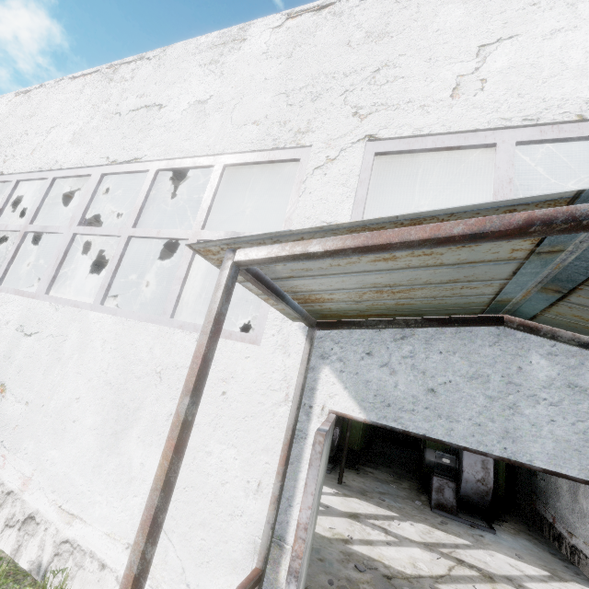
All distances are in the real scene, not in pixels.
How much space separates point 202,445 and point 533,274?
2931 millimetres

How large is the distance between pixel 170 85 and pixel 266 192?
327 centimetres

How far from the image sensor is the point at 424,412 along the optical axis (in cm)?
228

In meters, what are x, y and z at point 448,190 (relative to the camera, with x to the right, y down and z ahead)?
(3.33, -2.24, 6.36)

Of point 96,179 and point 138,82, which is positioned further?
point 138,82

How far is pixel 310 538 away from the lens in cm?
175

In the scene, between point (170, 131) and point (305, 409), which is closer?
point (305, 409)

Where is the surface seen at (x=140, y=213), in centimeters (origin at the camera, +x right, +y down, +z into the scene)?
(-232, -123, 444)

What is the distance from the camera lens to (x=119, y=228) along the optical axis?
443 cm

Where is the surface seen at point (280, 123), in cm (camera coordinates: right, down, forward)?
(-19, -227, 392)

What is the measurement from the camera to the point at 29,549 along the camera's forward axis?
10.1ft

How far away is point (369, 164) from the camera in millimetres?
3262

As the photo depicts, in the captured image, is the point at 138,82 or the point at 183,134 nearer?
the point at 183,134

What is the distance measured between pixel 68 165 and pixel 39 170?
930 mm

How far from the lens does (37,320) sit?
4324 millimetres

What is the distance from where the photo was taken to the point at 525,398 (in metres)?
2.10

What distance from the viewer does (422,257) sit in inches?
56.4

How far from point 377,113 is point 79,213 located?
487 cm

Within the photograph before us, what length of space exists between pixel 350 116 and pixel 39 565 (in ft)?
19.4

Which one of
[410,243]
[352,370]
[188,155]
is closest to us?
[410,243]

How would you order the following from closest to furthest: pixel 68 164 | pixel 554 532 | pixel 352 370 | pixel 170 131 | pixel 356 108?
pixel 352 370 < pixel 356 108 < pixel 170 131 < pixel 68 164 < pixel 554 532

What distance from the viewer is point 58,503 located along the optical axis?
3.16 meters

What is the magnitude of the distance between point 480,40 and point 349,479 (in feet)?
31.2
